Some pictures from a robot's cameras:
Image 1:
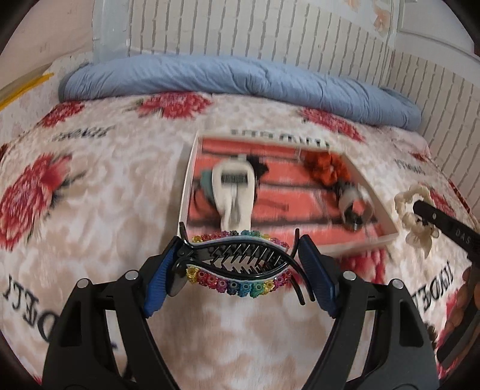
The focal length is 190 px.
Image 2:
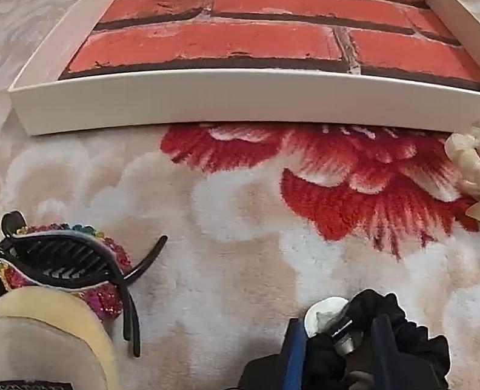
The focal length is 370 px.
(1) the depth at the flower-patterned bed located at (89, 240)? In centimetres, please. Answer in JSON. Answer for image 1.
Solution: {"answer_cm": 17.1}
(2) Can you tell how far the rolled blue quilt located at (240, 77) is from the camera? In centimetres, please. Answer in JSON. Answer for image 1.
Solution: {"answer_cm": 61.6}
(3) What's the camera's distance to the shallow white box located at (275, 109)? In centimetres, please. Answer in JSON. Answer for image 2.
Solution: {"answer_cm": 19.3}
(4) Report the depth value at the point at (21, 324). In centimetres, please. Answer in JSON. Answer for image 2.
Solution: {"answer_cm": 9.2}
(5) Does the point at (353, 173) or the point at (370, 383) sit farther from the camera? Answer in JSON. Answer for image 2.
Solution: {"answer": "point at (353, 173)"}
